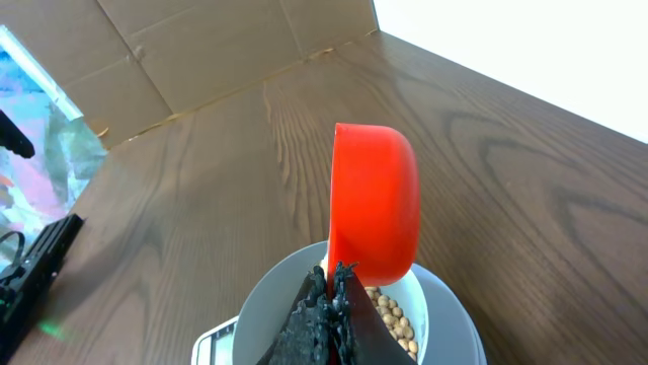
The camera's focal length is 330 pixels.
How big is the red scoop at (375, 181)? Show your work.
True span ≈ 5.7 cm
Endpoints: (371, 285), (378, 126)
Apparent span = √((378 - 371)² + (285 - 126)²) = 159 px
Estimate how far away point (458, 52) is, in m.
0.567
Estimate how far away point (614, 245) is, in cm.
25.1
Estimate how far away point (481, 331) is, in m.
0.236
